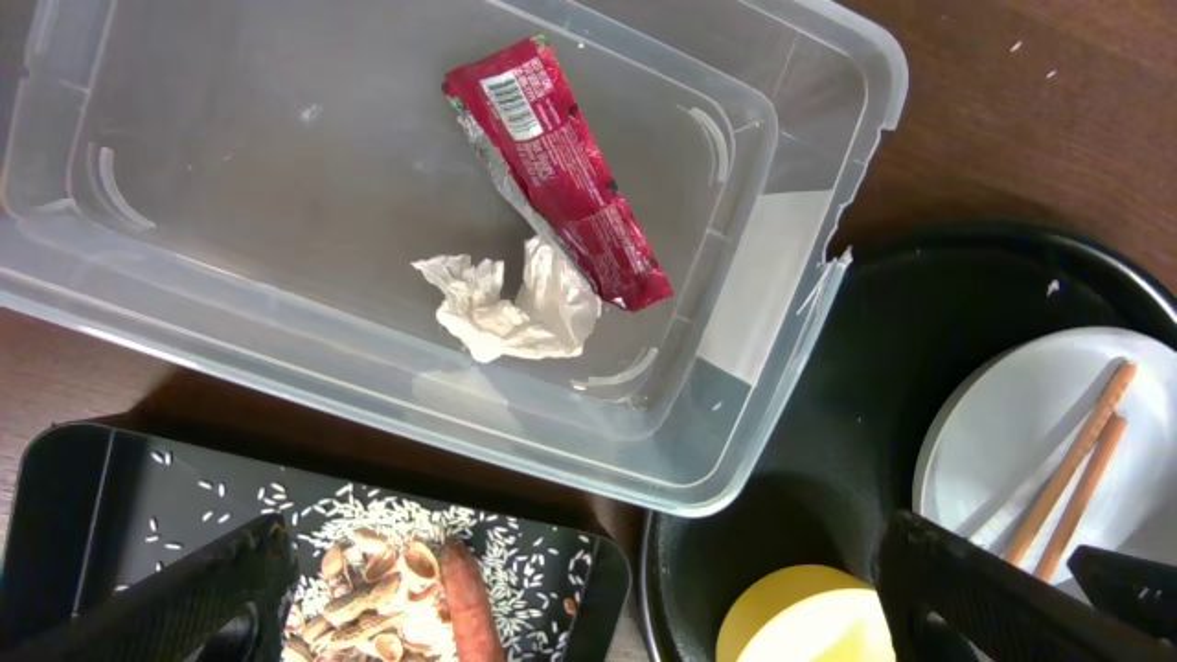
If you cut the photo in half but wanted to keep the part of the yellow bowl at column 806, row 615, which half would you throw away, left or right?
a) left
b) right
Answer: a
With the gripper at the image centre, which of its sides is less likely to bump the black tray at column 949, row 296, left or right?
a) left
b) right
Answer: a
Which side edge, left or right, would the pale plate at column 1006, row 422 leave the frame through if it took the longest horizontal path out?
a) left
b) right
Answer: a
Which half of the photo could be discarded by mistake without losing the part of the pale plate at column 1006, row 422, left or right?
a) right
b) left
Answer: b
